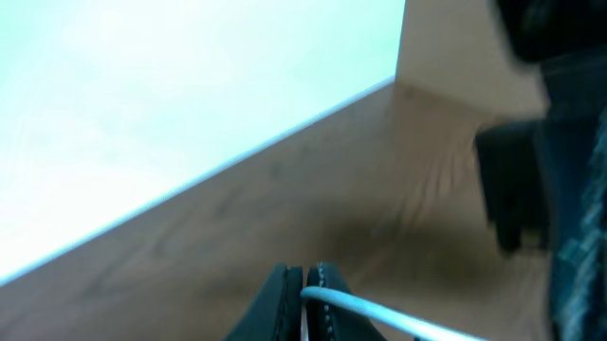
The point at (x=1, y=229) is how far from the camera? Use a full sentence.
In camera coordinates, the point at (x=1, y=229) has a depth of 39.3 centimeters.
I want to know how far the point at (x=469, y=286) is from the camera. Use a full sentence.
By my estimate, the point at (x=469, y=286) is 40.4 centimeters from the camera.
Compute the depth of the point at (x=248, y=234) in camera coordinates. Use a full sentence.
By my estimate, the point at (x=248, y=234) is 47.7 centimeters from the camera.
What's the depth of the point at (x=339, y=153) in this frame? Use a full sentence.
From the viewpoint of this photo, the point at (x=339, y=153) is 64.2 centimeters away.
